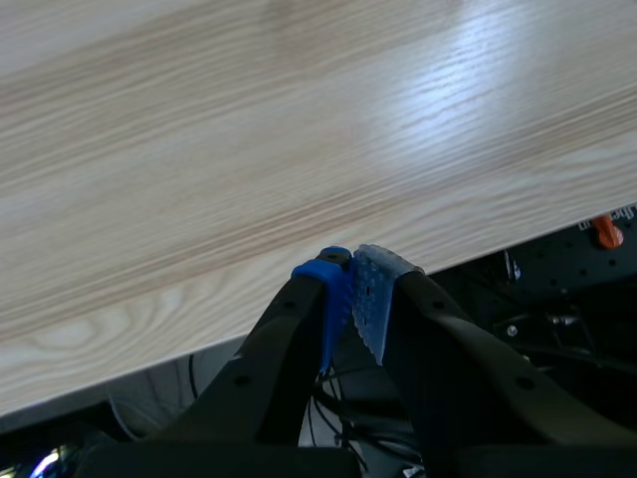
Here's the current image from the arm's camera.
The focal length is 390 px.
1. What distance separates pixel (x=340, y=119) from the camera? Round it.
21 centimetres.
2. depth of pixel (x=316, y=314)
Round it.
10 centimetres.
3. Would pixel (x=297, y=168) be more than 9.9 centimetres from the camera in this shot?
Yes.
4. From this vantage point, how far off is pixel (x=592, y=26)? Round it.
20 centimetres.
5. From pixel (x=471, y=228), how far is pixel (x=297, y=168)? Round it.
9 centimetres.
